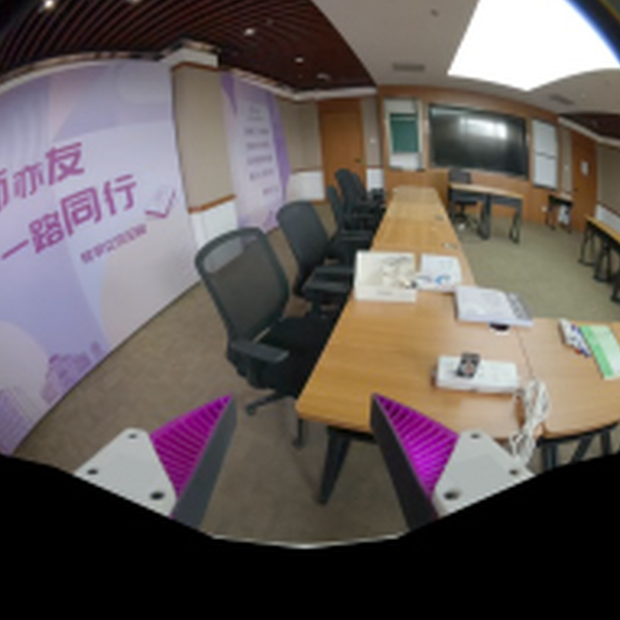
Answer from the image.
If you measured from the camera, how much farther would point (316, 173) be than the long wooden conference table at (381, 345) (m)? Return JSON.
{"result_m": 4.43}
Estimate the true distance between point (511, 303) and the long wooden conference table at (381, 345). Give it in m. Return JSON.
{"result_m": 0.53}
Please report the distance between the lens and point (108, 108). Give it in m. Return JSON.
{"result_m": 1.30}
How far back from the lens is point (352, 245) (m)? Return JSON.
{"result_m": 2.09}
Between point (511, 303) and point (290, 82), what's closest to the camera? Return JSON.
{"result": "point (511, 303)"}
camera to point (92, 326) distance pls
Give it in m. Return JSON.
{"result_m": 1.71}
Point (381, 212) — depth (m)? Return JSON.
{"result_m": 2.54}
Tell me the distance between point (92, 326) and point (290, 82). Give it in m. Return JSON.
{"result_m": 4.77}
